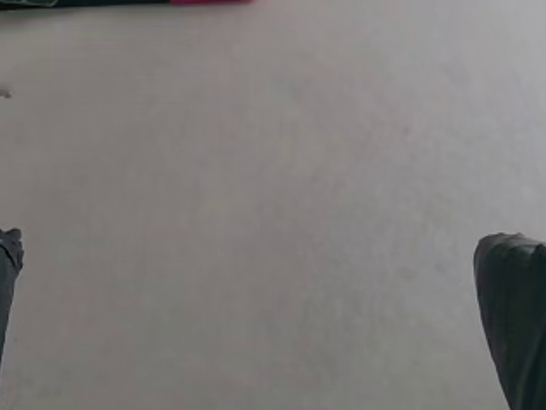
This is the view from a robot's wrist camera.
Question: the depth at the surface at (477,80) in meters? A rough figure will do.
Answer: ~0.23 m

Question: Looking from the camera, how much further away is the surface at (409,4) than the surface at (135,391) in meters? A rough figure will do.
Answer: ~0.09 m

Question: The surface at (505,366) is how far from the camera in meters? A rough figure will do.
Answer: ~0.10 m

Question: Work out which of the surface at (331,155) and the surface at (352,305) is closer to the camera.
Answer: the surface at (352,305)

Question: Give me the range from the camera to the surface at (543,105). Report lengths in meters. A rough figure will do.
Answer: ~0.23 m

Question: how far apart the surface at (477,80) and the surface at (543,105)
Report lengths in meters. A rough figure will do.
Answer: ~0.02 m

